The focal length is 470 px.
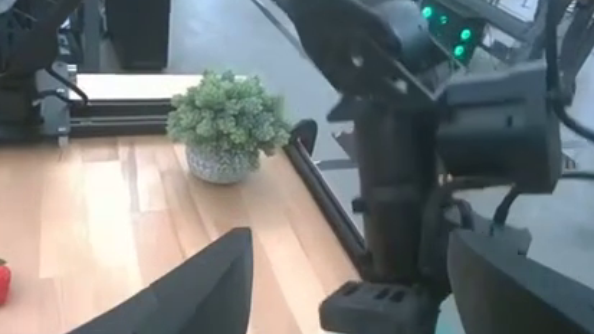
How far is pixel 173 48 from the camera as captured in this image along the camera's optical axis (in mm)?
3066

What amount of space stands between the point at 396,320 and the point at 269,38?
138.07 inches

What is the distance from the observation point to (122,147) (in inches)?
25.82

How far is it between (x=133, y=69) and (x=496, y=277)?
2792mm

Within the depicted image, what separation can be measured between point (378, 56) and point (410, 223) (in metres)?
0.111

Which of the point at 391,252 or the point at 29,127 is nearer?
the point at 391,252

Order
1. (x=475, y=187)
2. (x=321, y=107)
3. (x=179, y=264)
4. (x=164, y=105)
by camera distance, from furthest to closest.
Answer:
1. (x=321, y=107)
2. (x=164, y=105)
3. (x=179, y=264)
4. (x=475, y=187)

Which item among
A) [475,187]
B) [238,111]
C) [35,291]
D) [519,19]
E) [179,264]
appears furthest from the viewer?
[519,19]

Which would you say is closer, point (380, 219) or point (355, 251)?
point (380, 219)

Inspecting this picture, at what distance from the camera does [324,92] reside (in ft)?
9.877

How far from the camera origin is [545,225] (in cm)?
234.4

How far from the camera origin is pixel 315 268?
545 millimetres

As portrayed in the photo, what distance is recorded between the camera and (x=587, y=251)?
7.294 feet

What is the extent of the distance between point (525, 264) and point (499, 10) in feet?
13.015

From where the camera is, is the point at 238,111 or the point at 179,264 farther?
the point at 238,111

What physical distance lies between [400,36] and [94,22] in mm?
2249

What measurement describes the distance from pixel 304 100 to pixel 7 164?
2.360 m

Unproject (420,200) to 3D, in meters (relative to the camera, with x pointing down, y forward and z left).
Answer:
(0.022, 0.310, -0.082)

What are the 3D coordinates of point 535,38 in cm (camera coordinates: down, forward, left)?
(-90.5, 329.0, -167.9)

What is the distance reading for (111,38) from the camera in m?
2.622

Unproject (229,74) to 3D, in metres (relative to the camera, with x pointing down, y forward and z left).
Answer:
(-0.117, 0.597, 0.086)

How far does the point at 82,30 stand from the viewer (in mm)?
2157

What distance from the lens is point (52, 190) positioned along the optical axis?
0.559m
